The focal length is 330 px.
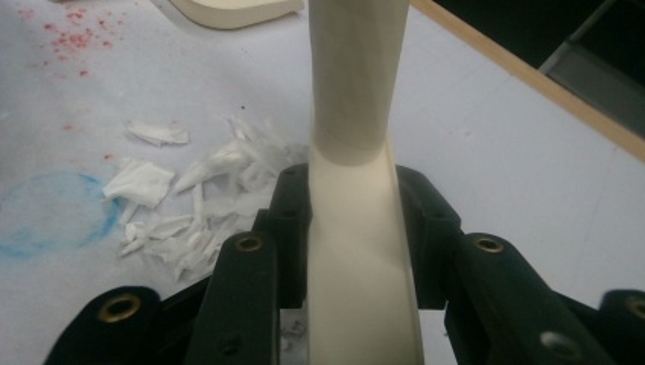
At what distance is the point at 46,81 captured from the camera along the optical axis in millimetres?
191

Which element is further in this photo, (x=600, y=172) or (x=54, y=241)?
(x=600, y=172)

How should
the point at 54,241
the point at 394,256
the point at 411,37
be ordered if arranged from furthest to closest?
the point at 411,37 > the point at 54,241 > the point at 394,256

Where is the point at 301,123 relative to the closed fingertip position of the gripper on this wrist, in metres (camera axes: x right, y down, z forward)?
(-0.022, -0.046, 0.112)

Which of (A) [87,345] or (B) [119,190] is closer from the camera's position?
(A) [87,345]

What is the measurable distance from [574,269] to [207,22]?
31.2cm

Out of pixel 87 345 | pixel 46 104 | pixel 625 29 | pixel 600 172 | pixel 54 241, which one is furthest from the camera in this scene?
pixel 625 29

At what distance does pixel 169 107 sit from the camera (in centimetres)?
20.3

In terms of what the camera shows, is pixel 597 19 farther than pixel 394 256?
Yes

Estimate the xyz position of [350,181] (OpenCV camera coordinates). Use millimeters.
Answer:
(8, 0, 96)

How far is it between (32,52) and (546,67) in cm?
167.3

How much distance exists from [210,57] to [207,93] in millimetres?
39

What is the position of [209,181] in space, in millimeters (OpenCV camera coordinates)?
(-61, 0, 179)

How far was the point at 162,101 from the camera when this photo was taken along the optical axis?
0.20m

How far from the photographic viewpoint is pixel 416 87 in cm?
28.7

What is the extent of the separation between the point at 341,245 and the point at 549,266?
7.58 inches

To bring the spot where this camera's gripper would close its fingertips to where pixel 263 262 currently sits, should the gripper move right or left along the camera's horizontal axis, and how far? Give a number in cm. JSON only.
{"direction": "left", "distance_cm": 2.0}

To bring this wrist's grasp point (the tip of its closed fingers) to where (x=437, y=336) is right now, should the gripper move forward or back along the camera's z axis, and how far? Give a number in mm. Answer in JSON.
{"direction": "forward", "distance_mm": 51}

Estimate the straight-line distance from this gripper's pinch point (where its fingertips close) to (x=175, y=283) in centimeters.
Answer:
9.0

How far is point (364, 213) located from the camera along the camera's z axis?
0.09 meters

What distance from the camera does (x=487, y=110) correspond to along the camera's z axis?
0.969 ft

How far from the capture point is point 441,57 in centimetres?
33.0

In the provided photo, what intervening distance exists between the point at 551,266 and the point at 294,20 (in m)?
0.28

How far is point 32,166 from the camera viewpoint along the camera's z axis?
160 millimetres

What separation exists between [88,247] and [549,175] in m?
0.31

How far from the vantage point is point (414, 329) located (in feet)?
0.23

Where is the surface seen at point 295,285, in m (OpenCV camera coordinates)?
(-0.006, 0.024, 0.079)
